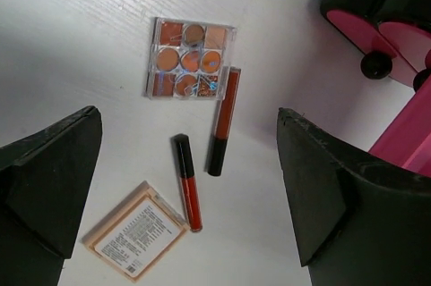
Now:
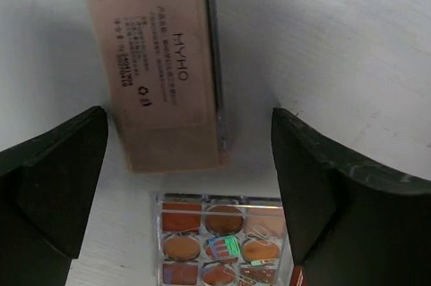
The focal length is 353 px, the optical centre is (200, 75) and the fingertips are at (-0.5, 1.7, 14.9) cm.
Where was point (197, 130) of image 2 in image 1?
out of view
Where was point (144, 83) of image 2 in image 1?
out of view
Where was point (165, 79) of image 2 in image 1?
out of view
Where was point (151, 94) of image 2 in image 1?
out of view
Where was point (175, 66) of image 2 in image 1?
out of view
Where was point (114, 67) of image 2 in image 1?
out of view
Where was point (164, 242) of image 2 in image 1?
[158, 55]
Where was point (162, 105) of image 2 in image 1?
out of view
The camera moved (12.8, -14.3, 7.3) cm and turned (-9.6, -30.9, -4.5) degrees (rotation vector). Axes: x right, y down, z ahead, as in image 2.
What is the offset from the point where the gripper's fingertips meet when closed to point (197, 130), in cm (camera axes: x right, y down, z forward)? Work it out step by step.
Same point in image 1: out of view, so can't triangulate
Depth ≈ 14.5 cm
Right of the camera = (x - centre x) * depth / focal length = (197 - 200) * 14.5 / 353 = -0.1 cm
Down from the camera = (y - centre y) * depth / focal length = (130 - 75) * 14.5 / 353 = 2.3 cm
Offset = (right, down, depth) - fingertips = (-0.1, 2.3, 14.5) - (-0.5, 1.7, 14.9) = (0.4, 0.6, -0.4) cm
Is that point where the fingertips would close? yes
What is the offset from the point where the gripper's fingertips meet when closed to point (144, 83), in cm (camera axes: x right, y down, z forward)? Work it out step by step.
Same point in image 1: out of view, so can't triangulate
Depth ≈ 13.6 cm
Right of the camera = (x - centre x) * depth / focal length = (144 - 200) * 13.6 / 353 = -2.2 cm
Down from the camera = (y - centre y) * depth / focal length = (83 - 75) * 13.6 / 353 = 0.3 cm
Offset = (right, down, depth) - fingertips = (-2.2, 0.3, 13.6) - (-0.5, 1.7, 14.9) = (-1.7, -1.4, -1.3) cm
Is that point where the fingertips would close? no
